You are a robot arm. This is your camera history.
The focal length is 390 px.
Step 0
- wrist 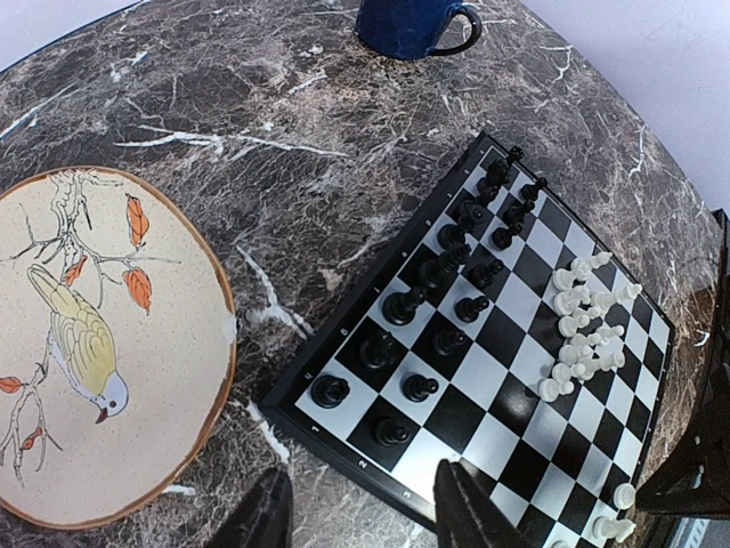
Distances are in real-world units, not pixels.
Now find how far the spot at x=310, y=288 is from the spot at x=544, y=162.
Around 27 centimetres.

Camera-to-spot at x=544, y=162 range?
Close to 35 centimetres.

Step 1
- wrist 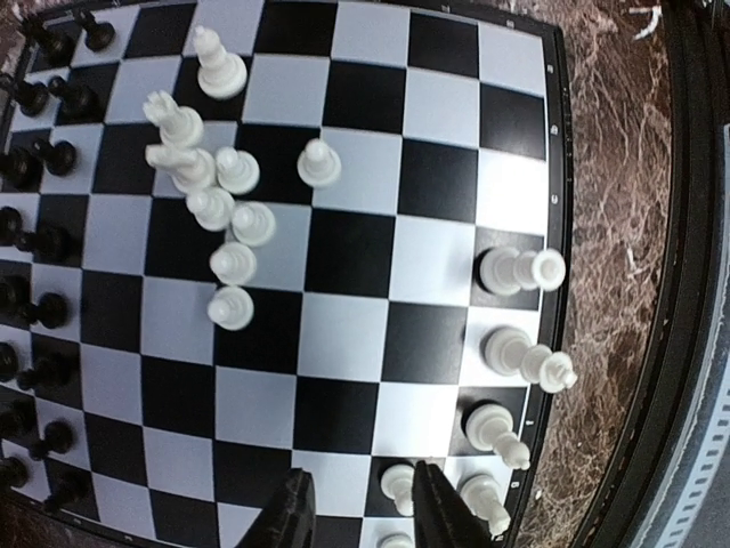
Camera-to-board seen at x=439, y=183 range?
About 15 centimetres.

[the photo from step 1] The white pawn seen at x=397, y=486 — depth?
About 14 centimetres.

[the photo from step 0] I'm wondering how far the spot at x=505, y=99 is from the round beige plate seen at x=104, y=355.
Best guess: 42 centimetres.

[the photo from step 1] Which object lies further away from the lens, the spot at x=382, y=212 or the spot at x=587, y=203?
It would be the spot at x=587, y=203.

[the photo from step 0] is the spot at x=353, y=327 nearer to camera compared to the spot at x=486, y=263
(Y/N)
Y.

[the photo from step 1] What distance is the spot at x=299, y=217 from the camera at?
It's 14 centimetres away.

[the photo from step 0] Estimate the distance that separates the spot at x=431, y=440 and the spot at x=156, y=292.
Estimated: 17 centimetres.

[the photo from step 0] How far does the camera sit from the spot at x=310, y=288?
That's 24 centimetres.

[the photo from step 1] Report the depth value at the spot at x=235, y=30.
Roughly 14 centimetres.

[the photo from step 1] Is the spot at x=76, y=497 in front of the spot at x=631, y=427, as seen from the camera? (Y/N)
Y.

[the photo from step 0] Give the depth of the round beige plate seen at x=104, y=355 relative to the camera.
The camera is 18 centimetres from the round beige plate seen at x=104, y=355.

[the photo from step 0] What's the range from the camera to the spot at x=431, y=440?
21 centimetres or so.

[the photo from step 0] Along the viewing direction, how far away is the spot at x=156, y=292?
Estimated at 20 centimetres.

